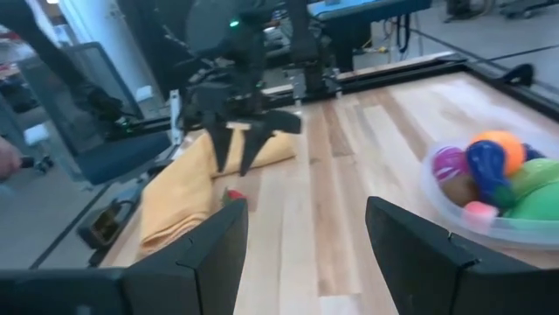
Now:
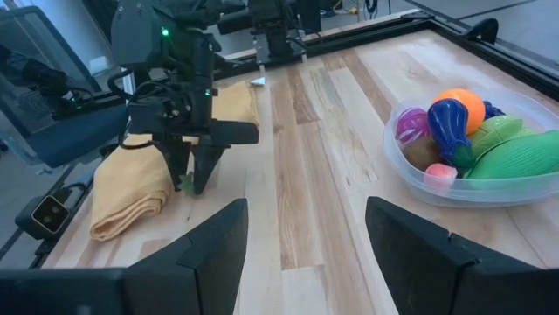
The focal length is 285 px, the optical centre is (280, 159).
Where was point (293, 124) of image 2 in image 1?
[329, 157]
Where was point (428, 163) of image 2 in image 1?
[466, 200]
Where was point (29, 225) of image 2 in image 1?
[88, 235]
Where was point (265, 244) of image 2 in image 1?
[303, 269]
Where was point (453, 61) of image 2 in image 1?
[489, 103]
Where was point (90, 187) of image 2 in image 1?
[138, 204]
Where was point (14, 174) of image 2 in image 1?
[57, 189]
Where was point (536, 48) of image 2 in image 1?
out of view
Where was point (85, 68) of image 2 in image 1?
[131, 96]
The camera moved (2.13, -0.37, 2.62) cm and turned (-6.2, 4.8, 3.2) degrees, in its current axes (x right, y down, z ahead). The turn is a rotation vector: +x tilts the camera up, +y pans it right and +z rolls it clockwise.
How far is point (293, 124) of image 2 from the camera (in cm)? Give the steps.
Same point in image 1: (329, 157)
Lens distortion: small
Without the rotation = (329, 157) rotated by (6.2, -4.8, -3.2) degrees = (304, 124)
Parallax in x = 304 - 293 = 11 px
Pixels from centre = 304 - 280 = 24 px
Depth = (focal length · move right - pixels from centre · move ahead) / parallax = (285 · 2.13 - 24 · 2.62) / 11 = (607.05 - 62.88) / 11 = 544.17 / 11 = 49.5 cm
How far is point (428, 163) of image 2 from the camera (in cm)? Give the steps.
Same point in image 1: (466, 200)
Lens distortion: small
Without the rotation = (466, 200) rotated by (6.2, -4.8, -3.2) degrees = (433, 158)
Parallax in x = 433 - 428 = 5 px, too small to triangulate
Depth by eye ≈ 29.3 cm
